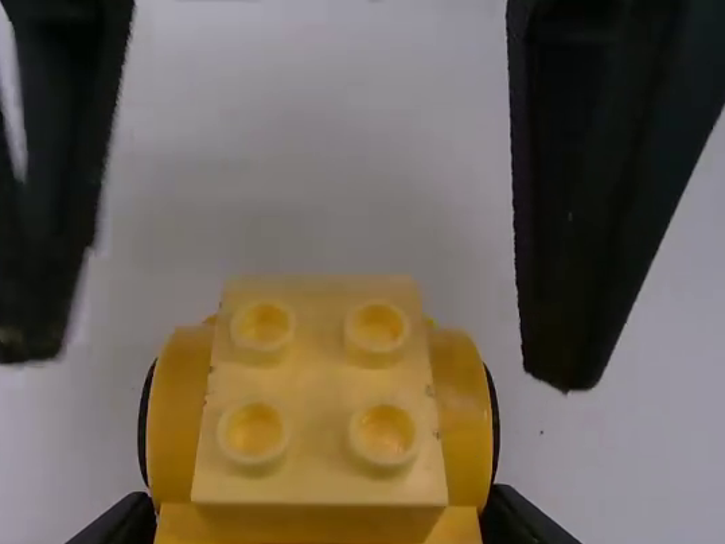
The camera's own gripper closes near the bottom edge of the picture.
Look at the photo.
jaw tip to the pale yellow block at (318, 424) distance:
35 mm
